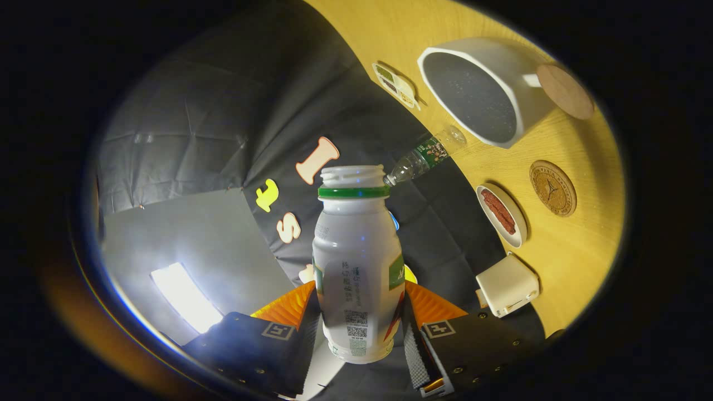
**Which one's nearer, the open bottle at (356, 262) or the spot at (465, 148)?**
the open bottle at (356, 262)

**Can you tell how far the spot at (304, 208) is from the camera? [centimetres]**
99.6 cm

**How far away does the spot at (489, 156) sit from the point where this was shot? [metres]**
0.256 m

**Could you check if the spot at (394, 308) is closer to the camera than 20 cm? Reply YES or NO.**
YES

